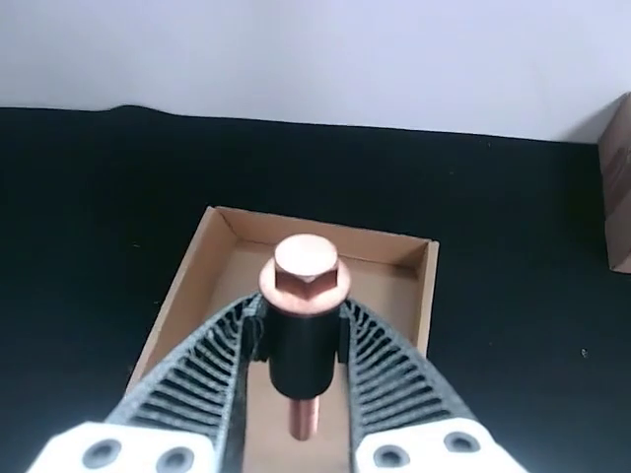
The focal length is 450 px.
1. Straight-line distance, the copper bolt at 307,269 to the spot at pixel 394,429 (cm)?
4.0 cm
2. Let me know the depth of the open cardboard box at 317,225. (Unit: cm)
29.0 cm
3. At what distance from the camera does the copper bolt at 307,269 appear (cm)?
10.8 cm
4. Determine the distance from the open cardboard box at 317,225 to the black sleeve at 298,358. (Unit: cm)
17.6 cm
5. Which object lies further away from the lens, the black sleeve at 298,358 or the spot at pixel 394,429?
The black sleeve at 298,358
6. In this image, which is closer: the spot at pixel 581,273 or the spot at pixel 369,353?
The spot at pixel 369,353
7. Is the spot at pixel 18,121 farther from the camera than the spot at pixel 543,121, or is it the other way around?
The spot at pixel 18,121
8. How far away from the viewer does the spot at pixel 116,277 sit (cm)?
33.5 cm
